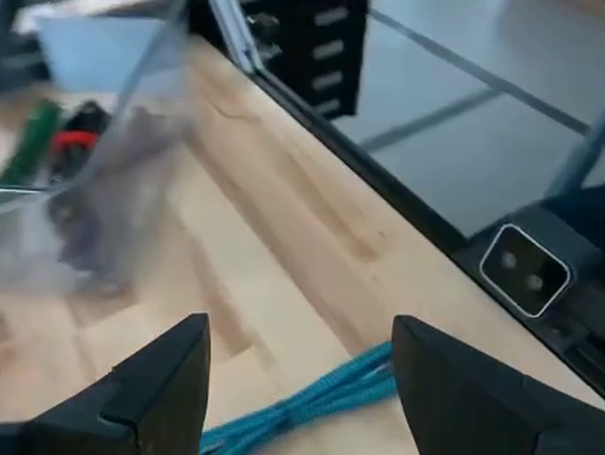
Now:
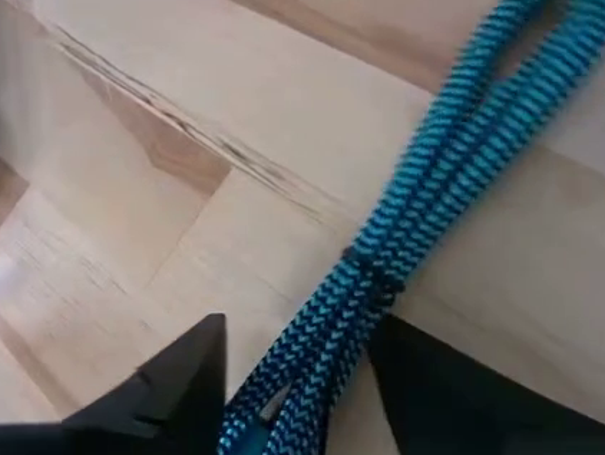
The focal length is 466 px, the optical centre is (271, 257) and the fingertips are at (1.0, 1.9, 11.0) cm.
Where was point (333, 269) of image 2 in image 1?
[268, 406]
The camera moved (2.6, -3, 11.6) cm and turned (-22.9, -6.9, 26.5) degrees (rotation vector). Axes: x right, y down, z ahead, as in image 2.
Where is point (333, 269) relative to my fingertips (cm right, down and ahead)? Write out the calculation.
Match in image 1: (268, 406)
Lens distortion: small
Without the rotation = (268, 406) rotated by (22.9, 6.9, -26.5) degrees = (345, 195)
Shift in y = 195 - 269 = -74 px
Pixels from centre = 195 - 257 = -62 px
Depth = (focal length * move down - pixels from centre * move ahead) / shift = (466 * (-3) - (-62) * 11.6) / (-74) = (-1398 - (-719.2)) / (-74) = -678.8 / (-74) = 9.2 cm
Right of the camera = (x - centre x) * depth / focal length = (333 - 271) * 9.2 / 466 = 1.2 cm
Down from the camera = (y - centre y) * depth / focal length = (269 - 257) * 9.2 / 466 = 0.2 cm
Offset = (right, down, depth) - fingertips = (1.2, 0.2, 9.2) - (1.0, 1.9, 11.0) = (0.2, -1.7, -1.8) cm
Between the fingers? no
